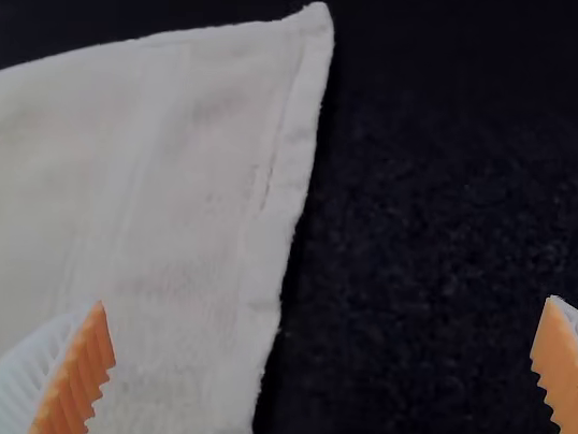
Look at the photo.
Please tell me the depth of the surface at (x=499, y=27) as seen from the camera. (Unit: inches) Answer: ~8.0 inches
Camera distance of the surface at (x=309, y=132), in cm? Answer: ~20.3 centimetres
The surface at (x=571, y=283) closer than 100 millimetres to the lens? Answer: no
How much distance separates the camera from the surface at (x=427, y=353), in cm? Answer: ~16.1 centimetres
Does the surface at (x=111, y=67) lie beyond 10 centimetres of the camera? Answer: yes
